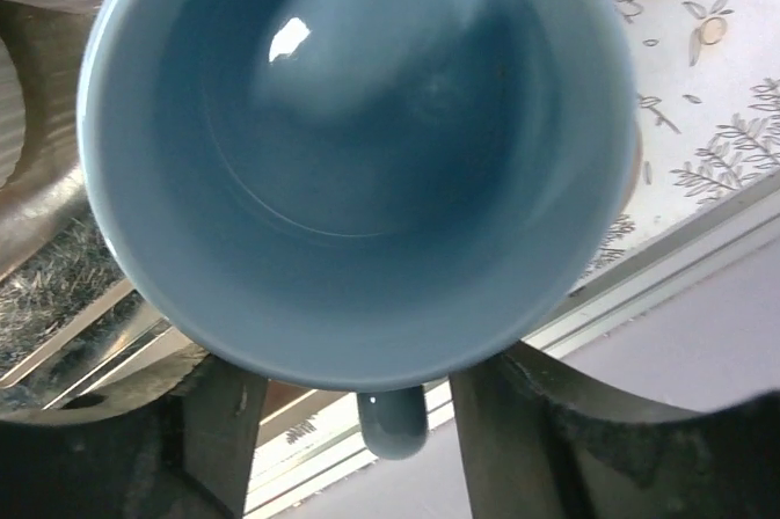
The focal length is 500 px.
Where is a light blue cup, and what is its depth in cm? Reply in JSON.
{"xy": [356, 130], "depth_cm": 11.9}
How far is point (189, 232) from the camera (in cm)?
9.9
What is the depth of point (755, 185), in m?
0.189
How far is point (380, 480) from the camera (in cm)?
29.5
